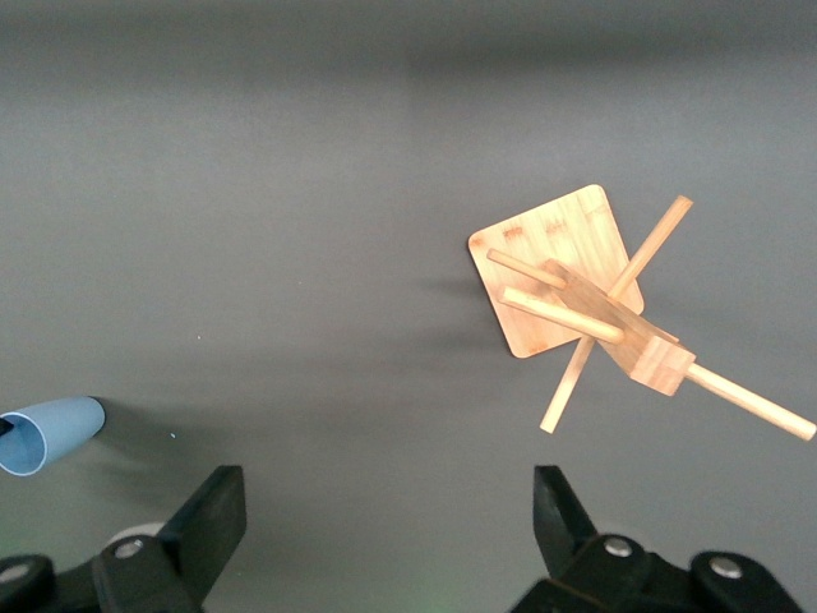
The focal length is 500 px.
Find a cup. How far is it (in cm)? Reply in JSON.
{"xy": [51, 436], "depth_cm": 58.5}
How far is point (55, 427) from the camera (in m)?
0.598
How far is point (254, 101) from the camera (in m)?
0.582
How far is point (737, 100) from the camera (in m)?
0.521
